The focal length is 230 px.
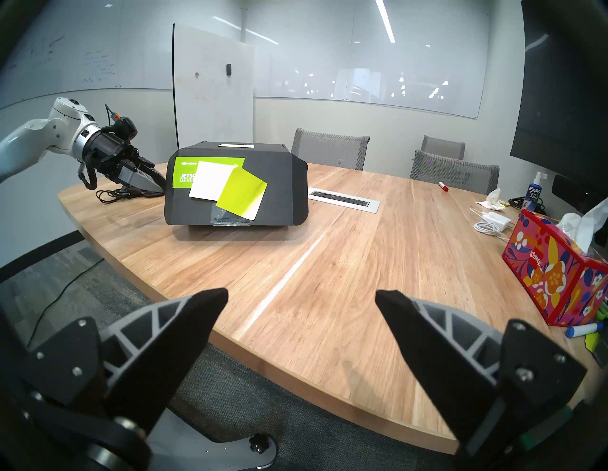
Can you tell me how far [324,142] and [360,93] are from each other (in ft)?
5.740

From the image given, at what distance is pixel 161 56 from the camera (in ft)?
6.375

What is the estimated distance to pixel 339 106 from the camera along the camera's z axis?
2.713 m

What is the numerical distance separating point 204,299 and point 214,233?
0.397 metres

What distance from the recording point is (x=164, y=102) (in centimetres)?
216.6

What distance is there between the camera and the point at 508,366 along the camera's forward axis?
4.1cm

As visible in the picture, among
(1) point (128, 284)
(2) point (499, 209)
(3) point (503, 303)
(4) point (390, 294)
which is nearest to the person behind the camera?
(4) point (390, 294)

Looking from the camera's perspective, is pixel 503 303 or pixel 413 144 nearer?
pixel 503 303

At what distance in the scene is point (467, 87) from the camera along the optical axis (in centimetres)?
206.5

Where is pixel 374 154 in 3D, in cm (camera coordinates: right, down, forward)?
(90.2, -90.5, 274.5)

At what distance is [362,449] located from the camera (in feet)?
2.237

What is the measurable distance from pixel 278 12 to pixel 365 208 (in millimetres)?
3336

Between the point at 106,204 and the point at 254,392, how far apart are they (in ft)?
2.833

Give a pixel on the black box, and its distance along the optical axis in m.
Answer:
(279,183), 0.453 m

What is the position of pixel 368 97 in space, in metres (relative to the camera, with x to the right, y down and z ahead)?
(0.790, -1.523, 2.539)

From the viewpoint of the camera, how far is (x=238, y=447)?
22.59 inches

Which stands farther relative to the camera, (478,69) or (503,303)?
(478,69)

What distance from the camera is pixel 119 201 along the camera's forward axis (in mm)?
593
